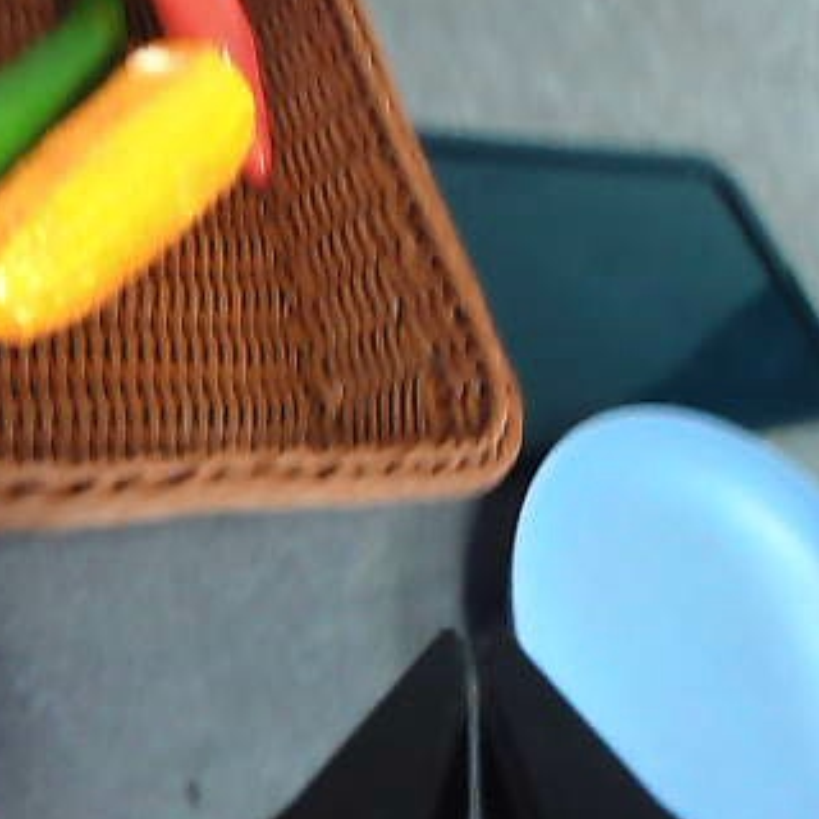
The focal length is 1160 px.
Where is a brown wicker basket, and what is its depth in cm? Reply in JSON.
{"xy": [310, 354], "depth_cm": 39.4}
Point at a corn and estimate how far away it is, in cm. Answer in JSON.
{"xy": [134, 167], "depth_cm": 33.9}
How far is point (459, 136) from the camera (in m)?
0.52
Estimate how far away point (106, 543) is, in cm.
33.2
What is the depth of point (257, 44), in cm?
45.0
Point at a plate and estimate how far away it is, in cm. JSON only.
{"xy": [720, 620], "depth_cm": 44.1}
